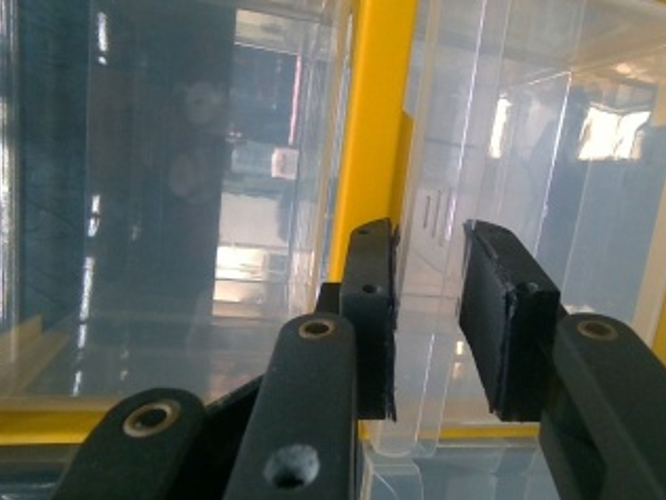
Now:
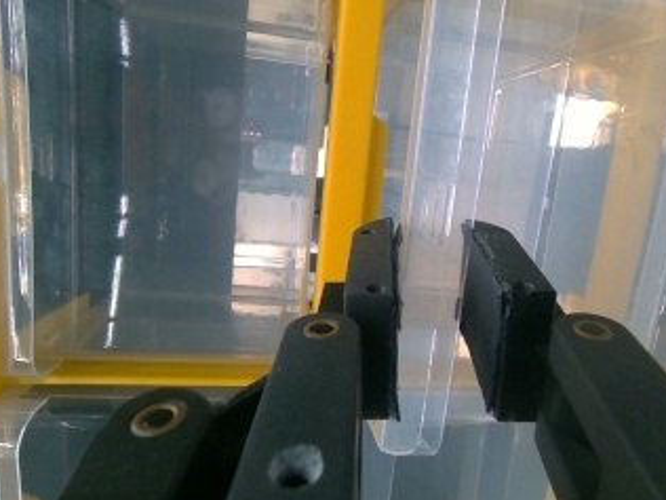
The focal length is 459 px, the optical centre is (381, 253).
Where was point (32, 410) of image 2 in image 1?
out of view
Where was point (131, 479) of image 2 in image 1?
on the gripper
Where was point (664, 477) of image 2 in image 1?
on the gripper
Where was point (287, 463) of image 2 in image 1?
on the gripper
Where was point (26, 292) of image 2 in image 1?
out of view
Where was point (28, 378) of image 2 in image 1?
out of view
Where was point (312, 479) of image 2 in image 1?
on the gripper
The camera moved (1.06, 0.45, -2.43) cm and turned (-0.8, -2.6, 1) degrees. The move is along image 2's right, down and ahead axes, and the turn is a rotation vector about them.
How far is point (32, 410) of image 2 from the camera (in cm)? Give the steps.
Match in image 1: out of view, so can't triangulate
Depth by eye ~ 11.7 cm
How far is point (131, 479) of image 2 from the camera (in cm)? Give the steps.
Match in image 1: it moves with the camera, so can't triangulate
Depth by eye ~ 5.0 cm
